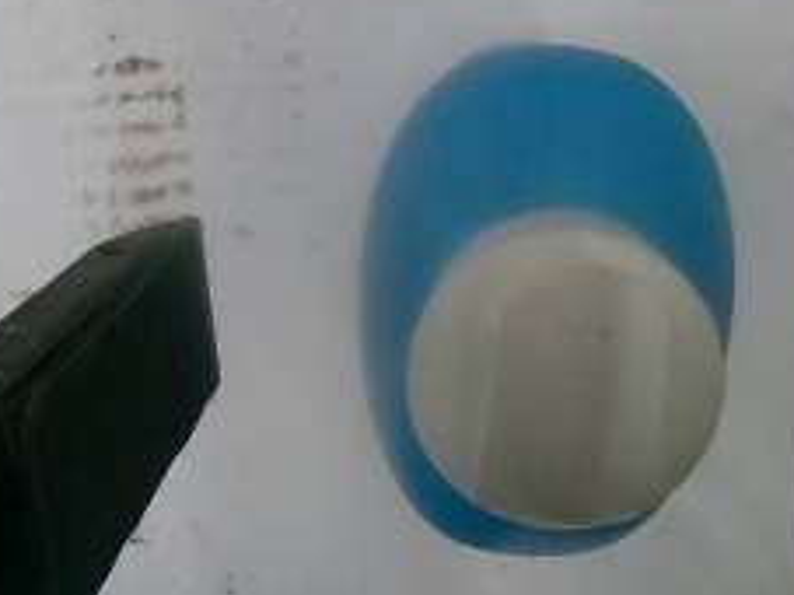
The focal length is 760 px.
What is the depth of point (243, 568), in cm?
28.5
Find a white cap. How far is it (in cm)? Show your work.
Location: (568, 390)
Opposite edges: (445, 270), (680, 479)
Size in pixels = √((680 - 445)² + (479 - 270)²) = 314 px
Real size ≈ 3.1 cm
Depth = focal length · real size / size in pixels = 760 · 3.1 / 314 = 7.5 cm
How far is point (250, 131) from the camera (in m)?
0.25
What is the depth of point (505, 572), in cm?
28.4
